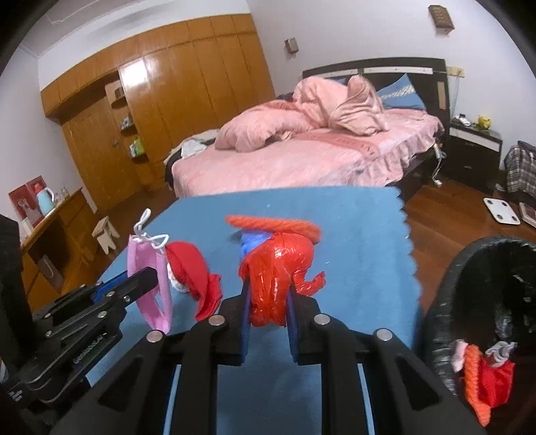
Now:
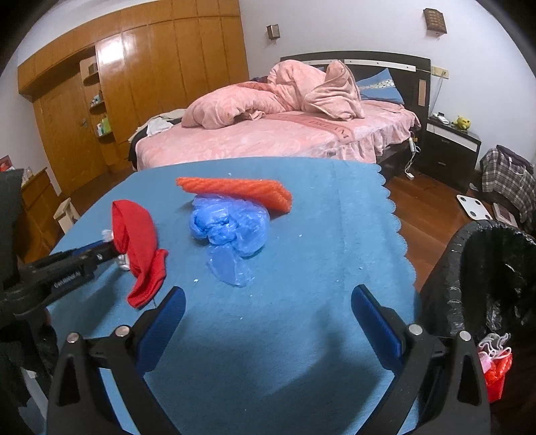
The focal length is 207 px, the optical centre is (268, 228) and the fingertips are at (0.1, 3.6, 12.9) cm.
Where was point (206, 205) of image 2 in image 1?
[252, 240]
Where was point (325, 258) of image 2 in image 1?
[346, 281]
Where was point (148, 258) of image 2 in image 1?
[204, 284]
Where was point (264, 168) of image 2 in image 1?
[298, 199]
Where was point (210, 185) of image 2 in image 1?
[254, 224]
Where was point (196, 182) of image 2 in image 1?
[242, 220]
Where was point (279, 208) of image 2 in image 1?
[311, 241]
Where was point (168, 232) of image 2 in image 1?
[219, 259]
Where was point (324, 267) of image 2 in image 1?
[345, 287]
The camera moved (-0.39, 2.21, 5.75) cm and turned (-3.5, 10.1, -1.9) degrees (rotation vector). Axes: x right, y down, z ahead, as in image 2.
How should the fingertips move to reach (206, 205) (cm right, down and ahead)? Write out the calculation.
In image 1: (252, 240)
Lens distortion: too large to triangulate
Depth by eye ≈ 20.6 cm
Right of the camera ≈ -6.4 cm
Down from the camera ≈ -2.4 cm
From the fingertips = (right, down, depth) - fingertips = (-6.4, -2.4, 20.6) - (0.1, 3.6, 12.9) = (-6.5, -6.0, 7.7) cm
If I closed now, would that point be between the fingertips? no
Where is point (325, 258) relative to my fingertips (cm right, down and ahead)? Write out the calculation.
In image 1: (346, 281)
Lens distortion: too large to triangulate
Depth by eye ≈ 18.3 cm
Right of the camera ≈ 5.2 cm
Down from the camera ≈ 2.8 cm
From the fingertips = (right, down, depth) - fingertips = (5.2, 2.8, 18.3) - (0.1, 3.6, 12.9) = (5.1, -0.8, 5.4) cm
If I closed now, would that point be between the fingertips? no
